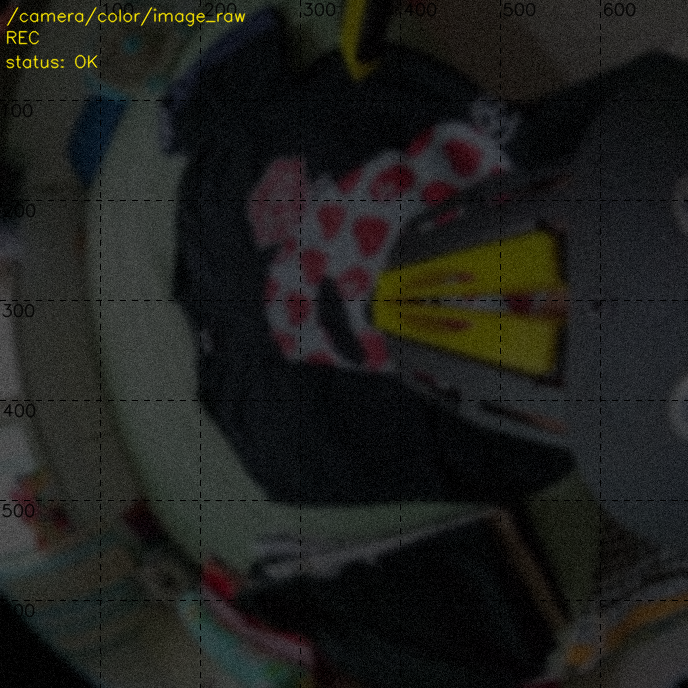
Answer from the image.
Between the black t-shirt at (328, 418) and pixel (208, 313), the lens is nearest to the black t-shirt at (328, 418).
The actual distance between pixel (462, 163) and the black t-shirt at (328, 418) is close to 367 millimeters.
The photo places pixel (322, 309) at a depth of 352 millimeters.
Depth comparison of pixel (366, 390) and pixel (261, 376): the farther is pixel (261, 376).
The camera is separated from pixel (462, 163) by 233 millimeters.
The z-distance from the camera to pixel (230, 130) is 349 millimeters.
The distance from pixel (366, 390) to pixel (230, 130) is 472 millimeters.
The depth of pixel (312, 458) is 403 millimeters.
